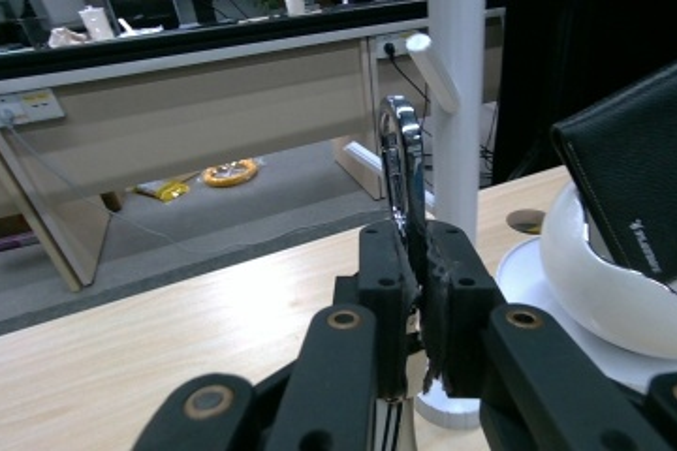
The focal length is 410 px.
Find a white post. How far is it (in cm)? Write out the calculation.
Location: (457, 181)
Edge pixels: (435, 122), (478, 122)
Size in the image = 478 - 435 = 43 px
Real size ≈ 1.7 cm
Depth = focal length * real size / size in the image = 410 * 1.7 / 43 = 16.2 cm
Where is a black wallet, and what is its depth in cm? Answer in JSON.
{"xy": [662, 149], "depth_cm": 22.9}
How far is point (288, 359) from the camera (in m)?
0.30
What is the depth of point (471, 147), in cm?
16.7
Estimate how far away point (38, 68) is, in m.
1.02
